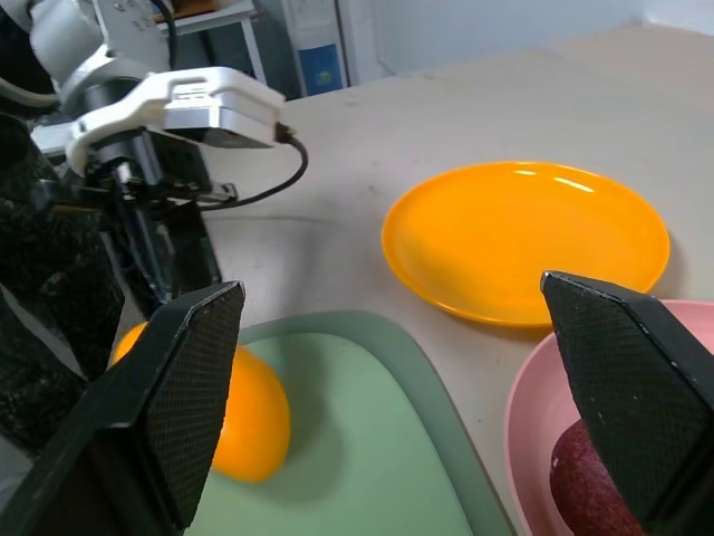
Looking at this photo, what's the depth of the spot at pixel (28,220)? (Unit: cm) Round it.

About 72 centimetres.

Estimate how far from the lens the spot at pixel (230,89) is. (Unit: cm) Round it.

About 19 centimetres.

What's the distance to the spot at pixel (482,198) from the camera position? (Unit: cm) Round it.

About 39 centimetres.

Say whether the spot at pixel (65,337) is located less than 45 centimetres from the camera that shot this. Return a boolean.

False

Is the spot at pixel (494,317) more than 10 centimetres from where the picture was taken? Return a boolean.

True

